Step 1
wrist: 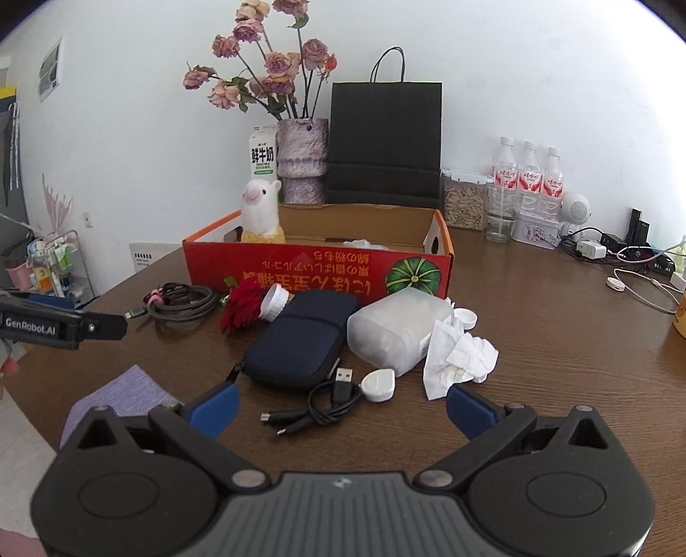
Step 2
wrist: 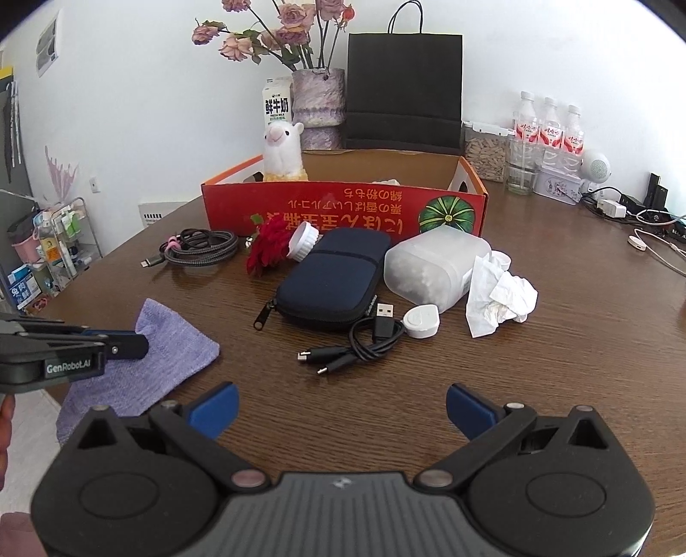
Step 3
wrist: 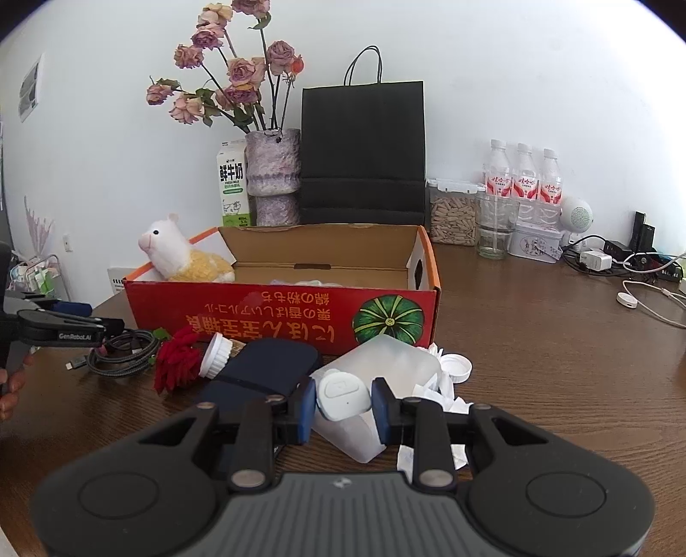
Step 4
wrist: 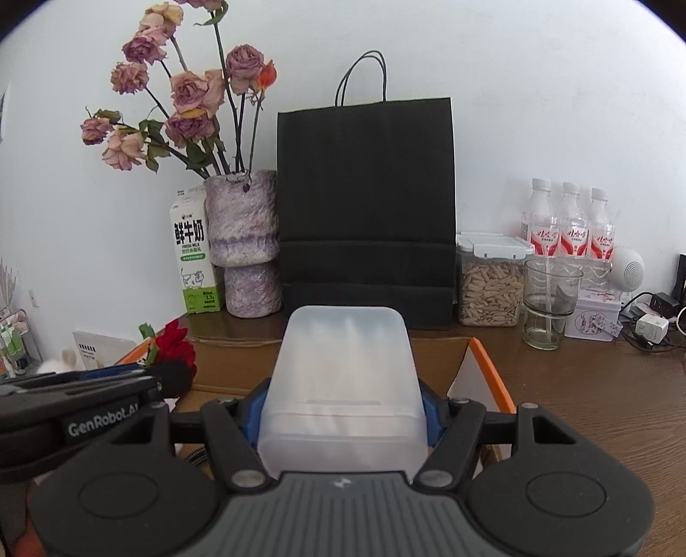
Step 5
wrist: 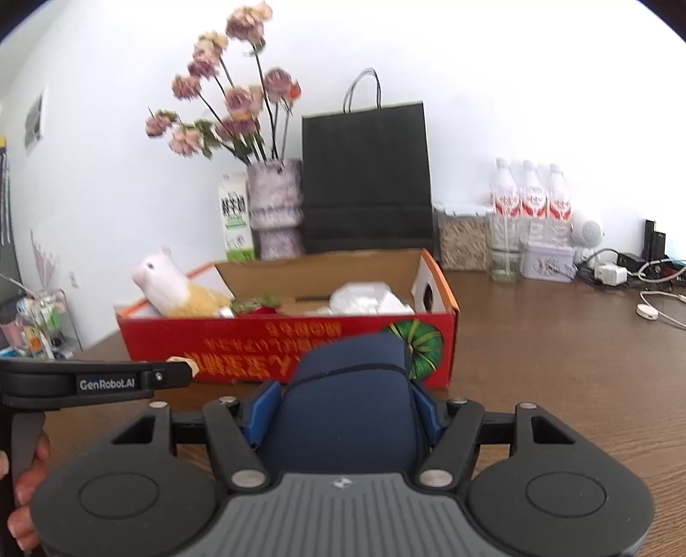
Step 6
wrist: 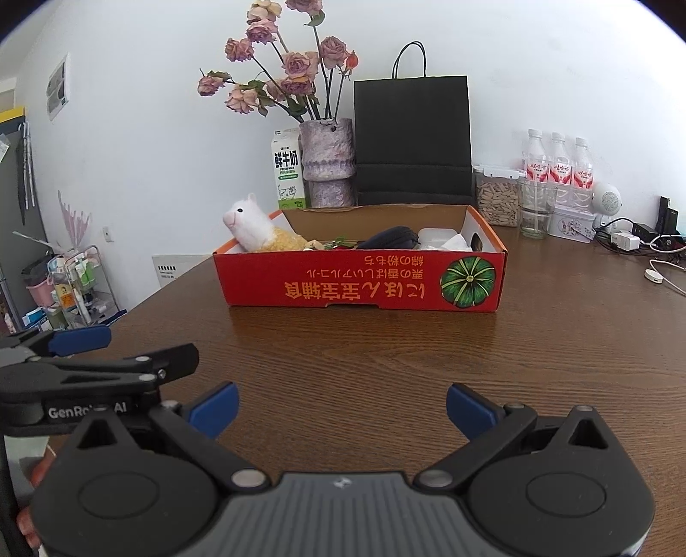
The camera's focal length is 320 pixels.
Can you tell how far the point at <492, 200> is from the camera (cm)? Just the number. 59.8
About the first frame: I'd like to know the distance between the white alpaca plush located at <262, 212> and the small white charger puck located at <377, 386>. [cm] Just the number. 27.4
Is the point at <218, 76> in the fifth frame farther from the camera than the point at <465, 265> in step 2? yes
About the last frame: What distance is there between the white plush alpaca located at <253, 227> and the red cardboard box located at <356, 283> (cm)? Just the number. 15.3
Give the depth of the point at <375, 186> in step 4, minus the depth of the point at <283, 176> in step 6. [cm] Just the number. -34.0
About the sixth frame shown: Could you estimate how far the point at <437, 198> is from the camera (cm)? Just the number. 63.4
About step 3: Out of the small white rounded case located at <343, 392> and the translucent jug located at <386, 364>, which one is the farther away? translucent jug
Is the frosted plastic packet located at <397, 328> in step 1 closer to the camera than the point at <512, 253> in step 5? yes
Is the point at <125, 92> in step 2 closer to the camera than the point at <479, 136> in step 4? no
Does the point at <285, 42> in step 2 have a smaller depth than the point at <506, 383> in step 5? no
